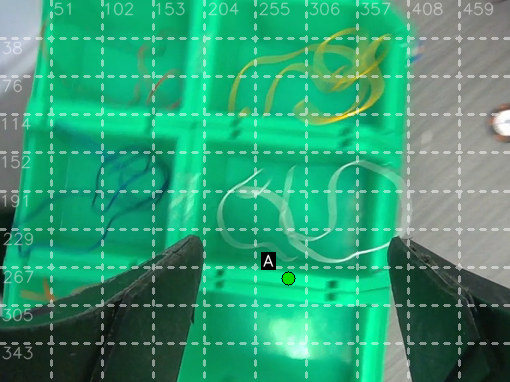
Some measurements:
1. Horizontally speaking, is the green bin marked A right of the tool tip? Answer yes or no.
no
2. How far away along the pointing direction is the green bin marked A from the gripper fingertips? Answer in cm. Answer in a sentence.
The forward offset of the green bin marked A from the gripper's fingertips along the gripper's pointing direction is 5.3 centimeters.
